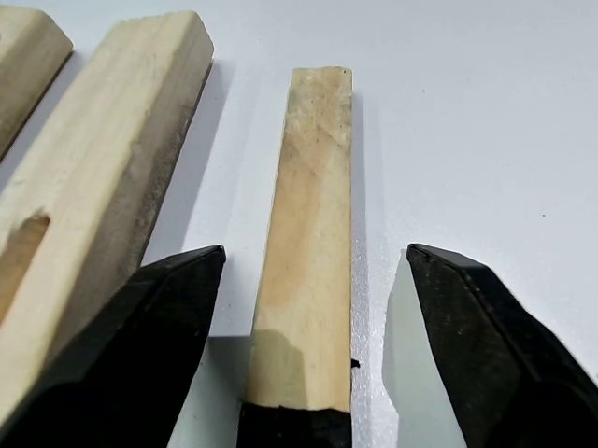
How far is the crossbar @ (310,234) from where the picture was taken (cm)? 9.0 centimeters
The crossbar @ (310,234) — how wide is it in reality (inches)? 1.0 inches
